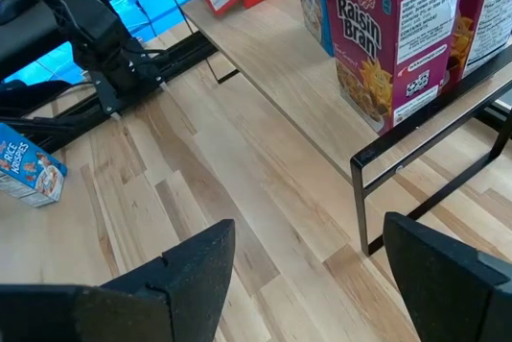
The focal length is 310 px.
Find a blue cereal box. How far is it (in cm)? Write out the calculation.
Location: (10, 163)
Opposite edges: (4, 190), (29, 141)
Apparent span = √((29 - 4)² + (190 - 141)²) = 55 px
Real span ≈ 8.0 cm
Depth = focal length · real span / apparent span = 310 · 8.0 / 55 = 45.1 cm
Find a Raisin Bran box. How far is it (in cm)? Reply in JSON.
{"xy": [391, 33], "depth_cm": 15.9}
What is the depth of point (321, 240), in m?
0.365
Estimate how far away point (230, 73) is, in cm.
58.2
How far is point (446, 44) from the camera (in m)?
0.179
